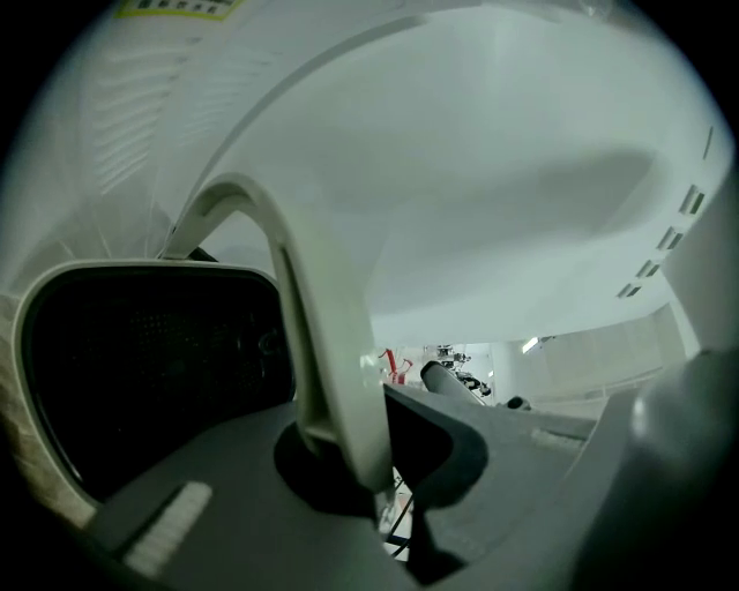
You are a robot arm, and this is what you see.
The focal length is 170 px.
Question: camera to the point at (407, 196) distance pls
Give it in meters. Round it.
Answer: 0.25 m.

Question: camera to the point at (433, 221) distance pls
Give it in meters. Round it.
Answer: 0.28 m.

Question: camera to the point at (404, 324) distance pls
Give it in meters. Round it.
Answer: 0.67 m.

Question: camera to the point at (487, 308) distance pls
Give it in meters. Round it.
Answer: 0.49 m.

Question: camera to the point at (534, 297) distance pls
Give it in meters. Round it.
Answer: 0.40 m.

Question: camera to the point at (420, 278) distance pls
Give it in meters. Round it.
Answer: 0.42 m.

